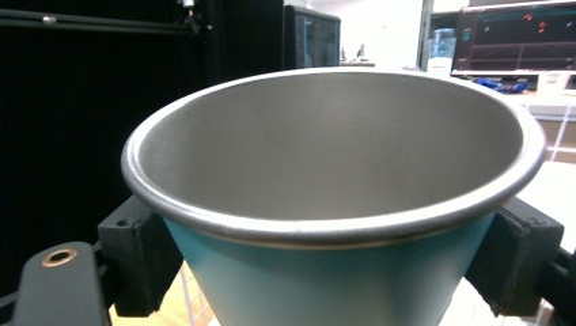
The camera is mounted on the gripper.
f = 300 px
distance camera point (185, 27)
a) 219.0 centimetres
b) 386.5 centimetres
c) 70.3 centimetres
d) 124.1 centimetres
d) 124.1 centimetres
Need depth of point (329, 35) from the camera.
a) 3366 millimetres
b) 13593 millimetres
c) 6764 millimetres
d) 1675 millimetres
d) 1675 millimetres
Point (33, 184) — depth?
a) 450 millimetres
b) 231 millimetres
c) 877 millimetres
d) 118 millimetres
c) 877 millimetres
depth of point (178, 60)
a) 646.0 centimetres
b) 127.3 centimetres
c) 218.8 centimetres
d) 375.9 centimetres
b) 127.3 centimetres
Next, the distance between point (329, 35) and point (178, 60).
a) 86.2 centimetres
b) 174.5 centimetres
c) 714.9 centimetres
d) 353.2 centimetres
a) 86.2 centimetres
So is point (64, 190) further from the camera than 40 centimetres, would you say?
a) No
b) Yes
b) Yes
